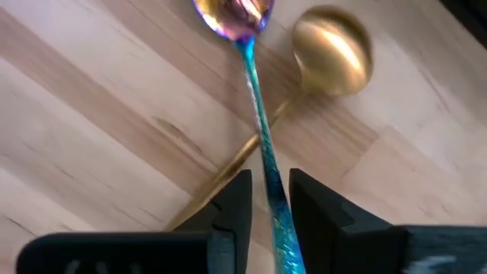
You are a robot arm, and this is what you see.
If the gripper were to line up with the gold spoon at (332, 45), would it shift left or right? right
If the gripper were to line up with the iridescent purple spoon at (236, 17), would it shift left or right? left
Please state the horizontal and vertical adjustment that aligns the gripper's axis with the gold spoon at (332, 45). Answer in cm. 2.5 cm right and 5.6 cm up
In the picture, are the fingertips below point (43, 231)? no
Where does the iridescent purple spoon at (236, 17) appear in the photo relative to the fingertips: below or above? above
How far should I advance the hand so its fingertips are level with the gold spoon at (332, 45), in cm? 1.5 cm
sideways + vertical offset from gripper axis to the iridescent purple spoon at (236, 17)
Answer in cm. 1.5 cm left and 6.6 cm up
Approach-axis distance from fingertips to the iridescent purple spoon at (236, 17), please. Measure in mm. 20 mm
